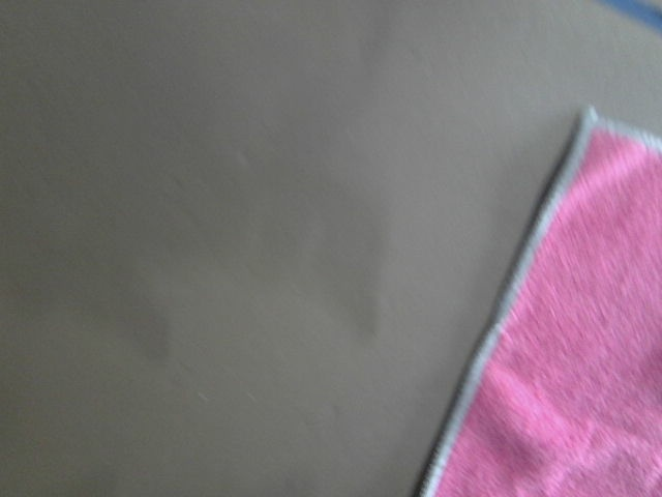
What depth does the camera see the surface at x=440, y=193 at? Tell me briefly.
Depth: 219 millimeters.
I want to know how far the surface at x=485, y=24 is from the camera. Answer in a sentence.
I'd estimate 216 millimeters.
Give the depth of the surface at x=401, y=398 relative to the camera. Tell me briefly.
Roughly 224 millimeters.
How far away does the surface at x=364, y=172 sit from the point where this was shot? Tell me briefly.
Around 214 millimeters.
